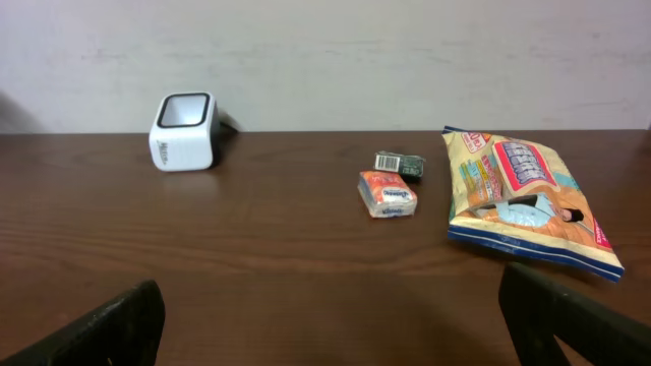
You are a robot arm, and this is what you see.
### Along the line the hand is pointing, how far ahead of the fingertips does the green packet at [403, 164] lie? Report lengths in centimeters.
Close to 34.2 cm.

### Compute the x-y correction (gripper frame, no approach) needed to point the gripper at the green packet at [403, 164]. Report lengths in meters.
Shift 0.106 m right and 0.092 m down.

